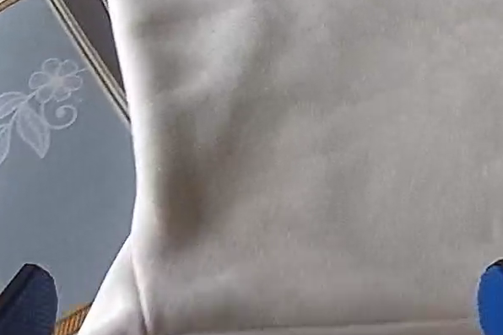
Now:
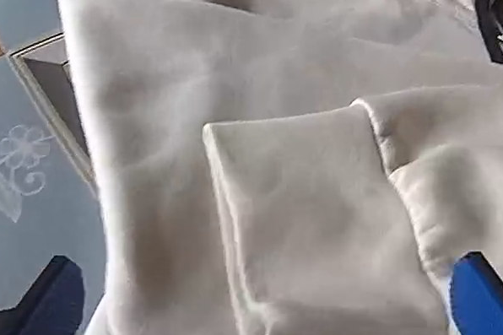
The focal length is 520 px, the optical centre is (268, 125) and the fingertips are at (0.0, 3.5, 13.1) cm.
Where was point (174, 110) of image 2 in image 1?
[214, 40]
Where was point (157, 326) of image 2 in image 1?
[182, 267]
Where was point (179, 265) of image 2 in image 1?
[210, 203]
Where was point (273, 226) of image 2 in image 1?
[313, 166]
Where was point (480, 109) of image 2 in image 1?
out of view
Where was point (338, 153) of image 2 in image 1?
[388, 91]
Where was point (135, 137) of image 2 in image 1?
[172, 67]
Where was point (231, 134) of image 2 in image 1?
[274, 66]
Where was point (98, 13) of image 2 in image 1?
out of view
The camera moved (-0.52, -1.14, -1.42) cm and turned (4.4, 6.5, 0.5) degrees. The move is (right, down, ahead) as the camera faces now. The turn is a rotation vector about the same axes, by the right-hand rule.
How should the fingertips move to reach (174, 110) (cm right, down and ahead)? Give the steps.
Same point in image 1: (214, 40)
Lens distortion: small
With the camera's turn undone = (214, 40) rotated by (-4.4, -6.5, -0.5) degrees = (154, 80)
Disparity in y = 80 - 110 = -30 px
Pixels from centre = 80 - 125 = -45 px
Depth = (focal length * move down - pixels from centre * move ahead) / disparity = (520 * (-1.14) - (-45) * (-1.42)) / (-30) = (-592.8 - 63.9) / (-30) = -656.7 / (-30) = 21.9 cm
Right of the camera = (x - centre x) * depth / focal length = (174 - 268) * 21.9 / 520 = -4.0 cm
Down from the camera = (y - centre y) * depth / focal length = (110 - 125) * 21.9 / 520 = -0.6 cm
From the fingertips = (right, down, depth) - fingertips = (-4.0, -0.6, 21.9) - (0.0, 3.5, 13.1) = (-4.0, -4.1, 8.8) cm
Is that point where the fingertips would close? no
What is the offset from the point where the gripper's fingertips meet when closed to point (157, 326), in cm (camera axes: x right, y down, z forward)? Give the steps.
Same point in image 1: (182, 267)
Lens distortion: too large to triangulate
Depth ≈ 15.1 cm
Right of the camera ≈ -3.5 cm
Down from the camera ≈ 6.3 cm
From the fingertips = (right, down, depth) - fingertips = (-3.5, 6.3, 15.1) - (0.0, 3.5, 13.1) = (-3.5, 2.8, 2.0) cm
Is that point where the fingertips would close? no
